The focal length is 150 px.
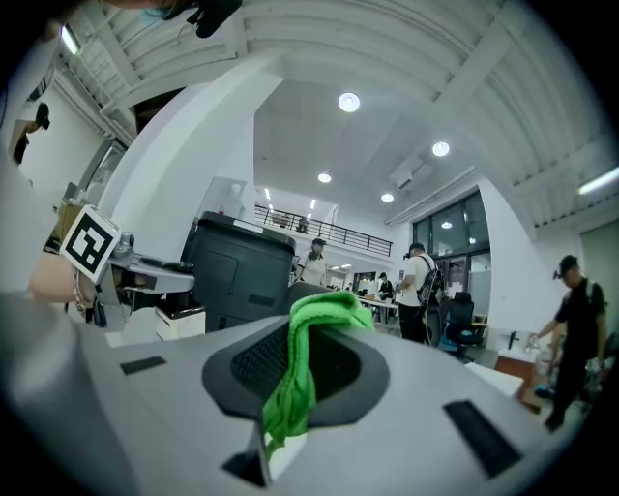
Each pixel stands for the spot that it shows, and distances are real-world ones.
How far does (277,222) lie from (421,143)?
557.4 cm

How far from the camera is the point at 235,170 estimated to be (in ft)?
7.50

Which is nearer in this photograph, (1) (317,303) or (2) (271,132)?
(1) (317,303)

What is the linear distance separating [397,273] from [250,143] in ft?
21.46

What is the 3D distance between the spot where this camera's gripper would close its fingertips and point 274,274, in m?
0.58

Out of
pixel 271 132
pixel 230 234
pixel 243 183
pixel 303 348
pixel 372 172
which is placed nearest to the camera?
pixel 303 348

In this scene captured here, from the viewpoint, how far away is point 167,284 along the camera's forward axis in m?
0.15

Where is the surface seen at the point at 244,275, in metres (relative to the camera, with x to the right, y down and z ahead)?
(-0.255, 0.127, 0.612)

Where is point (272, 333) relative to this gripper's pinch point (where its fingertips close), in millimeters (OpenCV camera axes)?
(-11, 0, -26)

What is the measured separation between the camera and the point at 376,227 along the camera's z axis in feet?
19.93

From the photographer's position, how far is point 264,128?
3679 millimetres

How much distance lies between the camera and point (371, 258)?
5.75m

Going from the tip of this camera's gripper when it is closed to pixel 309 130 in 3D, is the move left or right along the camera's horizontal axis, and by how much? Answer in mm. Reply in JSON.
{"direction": "right", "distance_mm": 230}

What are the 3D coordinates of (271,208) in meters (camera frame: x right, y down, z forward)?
(-1.316, -1.614, 6.015)

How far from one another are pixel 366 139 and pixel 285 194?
3669 millimetres

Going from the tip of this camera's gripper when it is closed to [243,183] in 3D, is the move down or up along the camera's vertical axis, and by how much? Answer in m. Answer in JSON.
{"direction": "up", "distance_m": 0.883}

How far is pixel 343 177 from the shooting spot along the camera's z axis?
4.93 m

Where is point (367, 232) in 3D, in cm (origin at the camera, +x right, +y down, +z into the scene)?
(279.7, -59.8, 598.5)

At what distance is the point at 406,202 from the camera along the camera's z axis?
4868 millimetres

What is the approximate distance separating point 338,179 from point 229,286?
5.49 metres

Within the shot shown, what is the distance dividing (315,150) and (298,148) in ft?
1.87

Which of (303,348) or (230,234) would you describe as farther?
(230,234)

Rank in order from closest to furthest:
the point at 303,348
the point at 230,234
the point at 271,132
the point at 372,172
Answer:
the point at 303,348 → the point at 230,234 → the point at 271,132 → the point at 372,172

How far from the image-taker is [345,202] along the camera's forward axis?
612.7cm

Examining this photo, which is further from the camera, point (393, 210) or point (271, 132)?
point (393, 210)

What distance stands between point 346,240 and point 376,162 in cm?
314.1

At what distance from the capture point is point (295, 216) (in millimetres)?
6053
